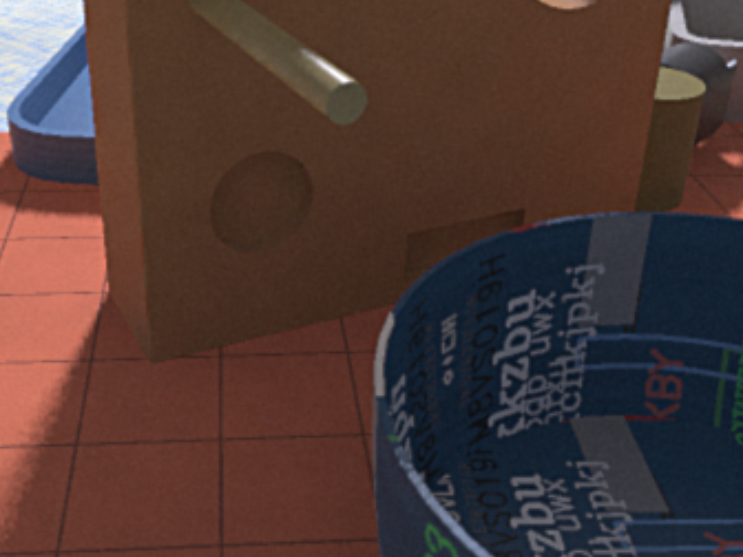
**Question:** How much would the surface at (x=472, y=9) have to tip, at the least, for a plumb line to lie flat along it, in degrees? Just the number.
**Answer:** 0

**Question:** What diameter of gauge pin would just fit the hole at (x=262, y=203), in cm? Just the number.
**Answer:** 2.6

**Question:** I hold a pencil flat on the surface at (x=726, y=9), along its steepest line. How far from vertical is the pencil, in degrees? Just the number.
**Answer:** 0

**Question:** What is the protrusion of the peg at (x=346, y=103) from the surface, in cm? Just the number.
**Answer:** 6.4

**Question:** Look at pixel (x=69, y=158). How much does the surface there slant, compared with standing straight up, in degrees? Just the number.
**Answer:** 0

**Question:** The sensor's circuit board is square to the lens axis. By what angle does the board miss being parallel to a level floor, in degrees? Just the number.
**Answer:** 59

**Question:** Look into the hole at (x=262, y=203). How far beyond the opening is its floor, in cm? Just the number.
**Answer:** 0.5

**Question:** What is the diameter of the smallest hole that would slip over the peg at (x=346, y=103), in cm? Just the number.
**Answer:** 0.7

